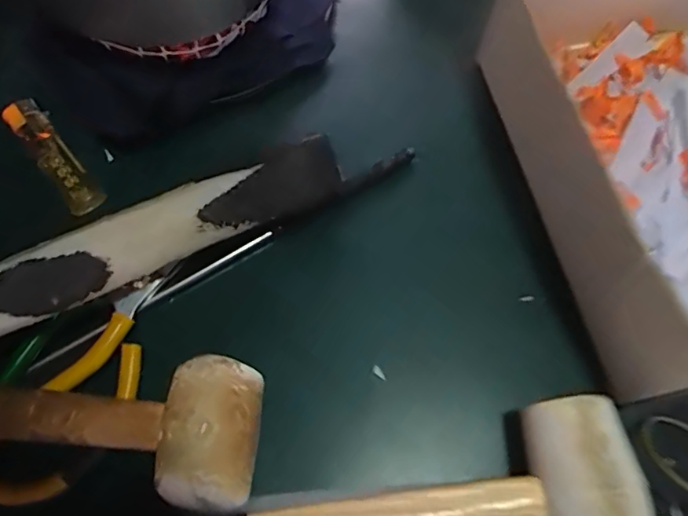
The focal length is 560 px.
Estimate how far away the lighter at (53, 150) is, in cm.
33.1
